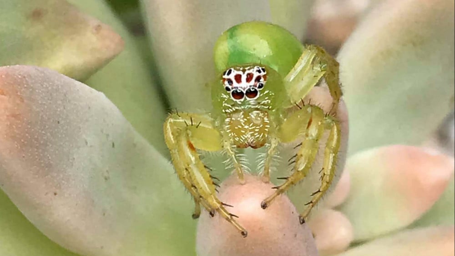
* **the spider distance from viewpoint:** 1.9 in
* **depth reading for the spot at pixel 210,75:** 2.0 in
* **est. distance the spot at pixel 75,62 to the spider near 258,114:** 0.4 in
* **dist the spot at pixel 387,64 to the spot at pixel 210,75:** 0.5 in
